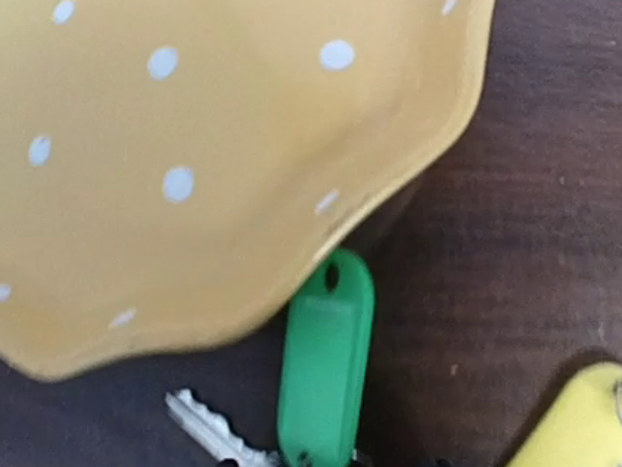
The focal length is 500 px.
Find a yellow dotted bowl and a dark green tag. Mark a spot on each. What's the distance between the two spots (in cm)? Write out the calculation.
Yellow dotted bowl: pixel (170, 81), depth: about 10.5 cm
Dark green tag: pixel (326, 369), depth: about 9.9 cm
Difference across the image: about 7.1 cm
Depth difference = 10.5 - 9.9 = 0.6 cm
Straight-line distance = sqrt(difference across the image^2 + depth difference^2) = sqrt(7.1^2 + 0.6^2) = 7.1 cm
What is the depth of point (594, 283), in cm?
9.7
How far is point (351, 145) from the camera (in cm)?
9.4
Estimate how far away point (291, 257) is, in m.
0.085
